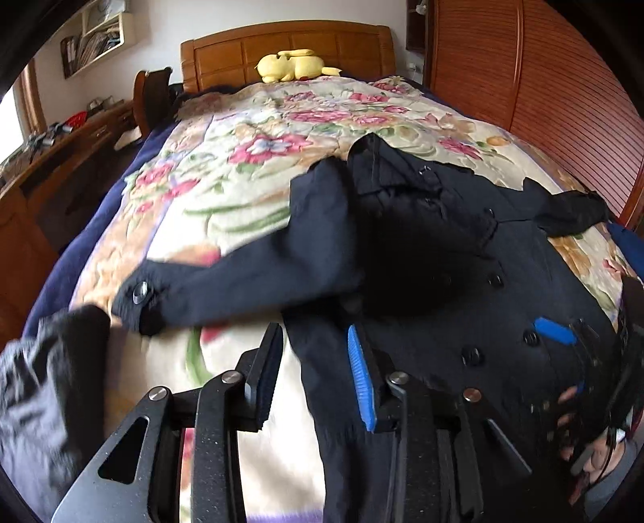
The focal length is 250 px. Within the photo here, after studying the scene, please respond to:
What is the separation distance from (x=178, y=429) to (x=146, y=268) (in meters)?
0.26

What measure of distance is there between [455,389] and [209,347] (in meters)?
0.23

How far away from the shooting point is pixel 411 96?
3.042 ft

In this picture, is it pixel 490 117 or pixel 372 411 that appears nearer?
pixel 372 411

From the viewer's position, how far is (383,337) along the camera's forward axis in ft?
0.67

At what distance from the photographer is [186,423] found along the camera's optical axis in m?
0.06

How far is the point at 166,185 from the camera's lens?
44.8 centimetres

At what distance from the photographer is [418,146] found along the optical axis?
49.9cm

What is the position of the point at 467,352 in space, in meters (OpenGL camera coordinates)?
(0.141, -0.077, -0.189)

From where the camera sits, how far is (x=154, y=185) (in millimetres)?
455

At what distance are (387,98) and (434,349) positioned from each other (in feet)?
3.47

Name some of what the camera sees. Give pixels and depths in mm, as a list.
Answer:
- floral bedspread (226, 169): 458 mm

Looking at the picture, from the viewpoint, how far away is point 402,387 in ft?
0.23

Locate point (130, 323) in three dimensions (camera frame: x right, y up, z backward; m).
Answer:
(-0.195, -0.057, -0.205)

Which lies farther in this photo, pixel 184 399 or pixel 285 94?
pixel 285 94

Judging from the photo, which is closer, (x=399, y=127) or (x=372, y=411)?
(x=372, y=411)

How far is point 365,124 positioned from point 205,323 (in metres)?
0.66

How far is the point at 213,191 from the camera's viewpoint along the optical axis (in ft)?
1.32
